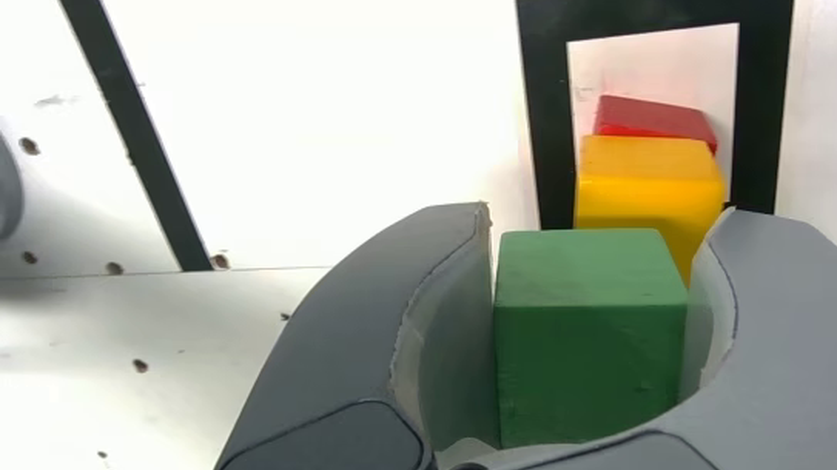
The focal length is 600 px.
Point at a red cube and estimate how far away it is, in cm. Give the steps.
Pixel: (658, 120)
Endpoints: (597, 112), (715, 134)
Span in pixels = sqrt((715 - 597)^2 + (134 - 112)^2) = 120 px
True span: about 4.2 cm
Distance from the camera = focal length * true span / span in pixels = 600 * 4.2 / 120 = 21.0 cm
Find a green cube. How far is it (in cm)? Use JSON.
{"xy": [591, 333], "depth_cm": 11.9}
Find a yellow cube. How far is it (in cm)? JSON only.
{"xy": [649, 193], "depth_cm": 16.9}
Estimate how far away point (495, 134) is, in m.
0.249
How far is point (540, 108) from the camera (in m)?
0.241
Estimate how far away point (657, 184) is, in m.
0.168
